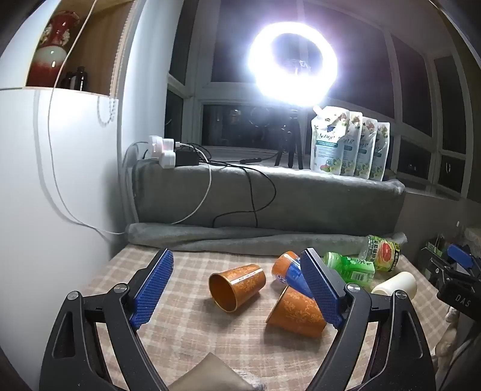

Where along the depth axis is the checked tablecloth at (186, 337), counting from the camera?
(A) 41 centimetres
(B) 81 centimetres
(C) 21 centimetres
(C) 21 centimetres

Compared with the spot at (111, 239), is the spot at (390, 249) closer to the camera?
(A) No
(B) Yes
(B) Yes

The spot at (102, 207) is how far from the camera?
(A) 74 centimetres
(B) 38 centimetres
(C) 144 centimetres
(B) 38 centimetres

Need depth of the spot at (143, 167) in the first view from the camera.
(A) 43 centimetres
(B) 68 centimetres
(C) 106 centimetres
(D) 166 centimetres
(A) 43 centimetres

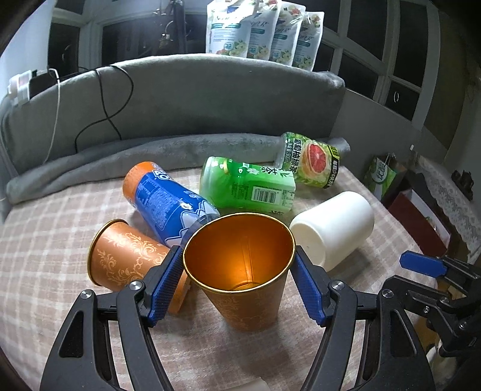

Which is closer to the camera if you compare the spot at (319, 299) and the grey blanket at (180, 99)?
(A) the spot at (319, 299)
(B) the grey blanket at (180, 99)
(A) the spot at (319, 299)

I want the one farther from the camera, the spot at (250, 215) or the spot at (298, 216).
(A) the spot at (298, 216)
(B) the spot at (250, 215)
(A) the spot at (298, 216)

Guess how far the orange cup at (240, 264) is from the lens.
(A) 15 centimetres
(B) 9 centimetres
(A) 15 centimetres

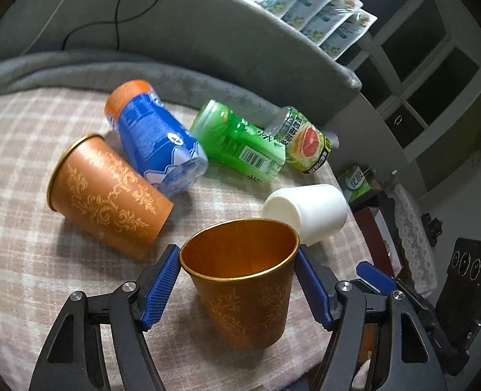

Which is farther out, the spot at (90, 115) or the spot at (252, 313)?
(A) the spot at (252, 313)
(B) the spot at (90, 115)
(B) the spot at (90, 115)

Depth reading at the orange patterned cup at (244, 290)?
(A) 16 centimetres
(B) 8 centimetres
(B) 8 centimetres

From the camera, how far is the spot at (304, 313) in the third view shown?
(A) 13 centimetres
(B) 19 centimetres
(B) 19 centimetres

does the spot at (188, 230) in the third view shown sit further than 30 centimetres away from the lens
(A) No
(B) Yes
(A) No

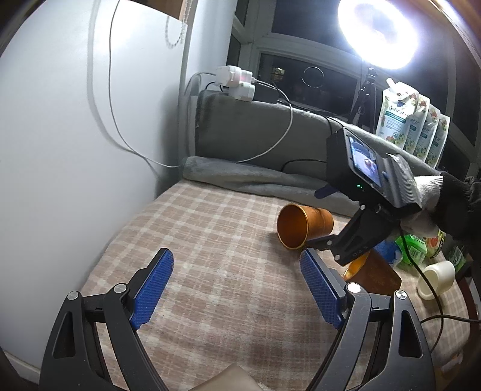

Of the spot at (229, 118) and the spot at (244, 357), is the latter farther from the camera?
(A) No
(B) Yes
(A) No

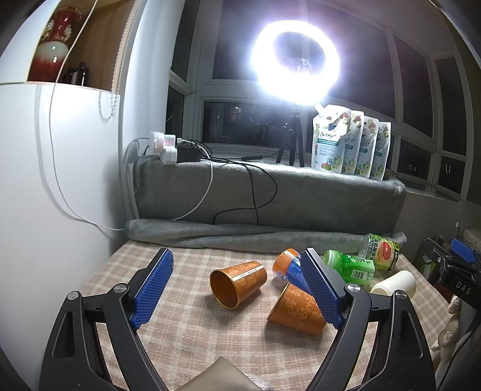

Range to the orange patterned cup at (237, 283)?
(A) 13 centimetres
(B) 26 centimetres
(B) 26 centimetres

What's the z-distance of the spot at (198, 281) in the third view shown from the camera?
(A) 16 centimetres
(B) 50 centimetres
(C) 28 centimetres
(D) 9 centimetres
(D) 9 centimetres

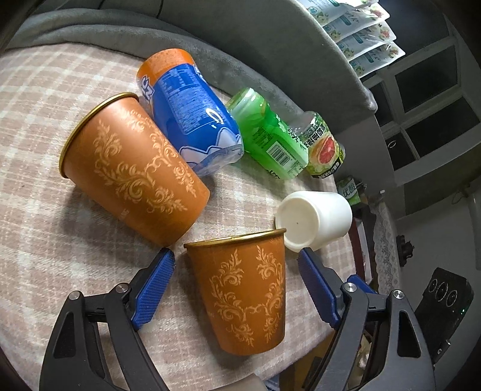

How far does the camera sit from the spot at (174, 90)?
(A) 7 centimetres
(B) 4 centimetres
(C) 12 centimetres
(C) 12 centimetres

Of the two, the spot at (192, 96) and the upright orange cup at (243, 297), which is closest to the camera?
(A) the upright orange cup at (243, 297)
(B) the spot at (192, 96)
(A) the upright orange cup at (243, 297)

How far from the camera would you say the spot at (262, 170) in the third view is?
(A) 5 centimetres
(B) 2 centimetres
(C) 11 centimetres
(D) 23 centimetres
(D) 23 centimetres

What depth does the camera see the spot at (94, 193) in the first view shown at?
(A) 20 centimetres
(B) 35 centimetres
(B) 35 centimetres

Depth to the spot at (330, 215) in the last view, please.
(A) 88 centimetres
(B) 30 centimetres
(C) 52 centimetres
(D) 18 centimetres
(D) 18 centimetres

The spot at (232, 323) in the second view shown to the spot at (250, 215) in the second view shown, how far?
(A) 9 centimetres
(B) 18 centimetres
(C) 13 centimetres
(A) 9 centimetres

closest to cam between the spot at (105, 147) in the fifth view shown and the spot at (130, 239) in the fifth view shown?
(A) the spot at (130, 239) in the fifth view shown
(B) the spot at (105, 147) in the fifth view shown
(B) the spot at (105, 147) in the fifth view shown

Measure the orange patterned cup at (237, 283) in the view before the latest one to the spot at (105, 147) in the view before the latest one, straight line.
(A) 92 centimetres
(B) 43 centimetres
(B) 43 centimetres

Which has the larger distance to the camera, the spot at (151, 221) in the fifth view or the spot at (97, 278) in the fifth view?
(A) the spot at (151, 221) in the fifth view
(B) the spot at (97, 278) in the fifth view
(A) the spot at (151, 221) in the fifth view

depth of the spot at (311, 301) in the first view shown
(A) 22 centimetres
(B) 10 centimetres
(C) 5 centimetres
(A) 22 centimetres

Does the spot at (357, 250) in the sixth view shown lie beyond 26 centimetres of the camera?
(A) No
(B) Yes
(B) Yes

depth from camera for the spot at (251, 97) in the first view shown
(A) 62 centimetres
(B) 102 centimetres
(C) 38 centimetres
(B) 102 centimetres

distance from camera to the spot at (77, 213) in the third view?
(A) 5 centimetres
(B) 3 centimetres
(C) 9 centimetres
(C) 9 centimetres

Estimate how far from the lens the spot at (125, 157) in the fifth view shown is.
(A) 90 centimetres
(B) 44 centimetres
(B) 44 centimetres

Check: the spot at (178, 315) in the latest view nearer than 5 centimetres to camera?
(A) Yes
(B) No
(B) No

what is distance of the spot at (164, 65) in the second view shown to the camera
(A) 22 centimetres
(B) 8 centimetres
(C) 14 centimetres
(A) 22 centimetres

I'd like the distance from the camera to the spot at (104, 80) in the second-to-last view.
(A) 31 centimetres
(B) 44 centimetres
(A) 31 centimetres

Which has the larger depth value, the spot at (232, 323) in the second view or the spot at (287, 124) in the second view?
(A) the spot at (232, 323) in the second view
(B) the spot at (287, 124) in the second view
(B) the spot at (287, 124) in the second view

